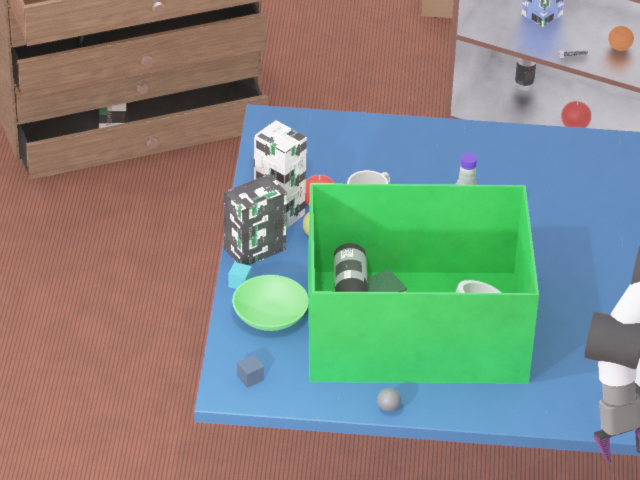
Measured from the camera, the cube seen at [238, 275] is 14.5 feet away.
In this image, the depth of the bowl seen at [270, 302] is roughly 14.5 feet.
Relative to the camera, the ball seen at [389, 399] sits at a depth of 13.7 feet.
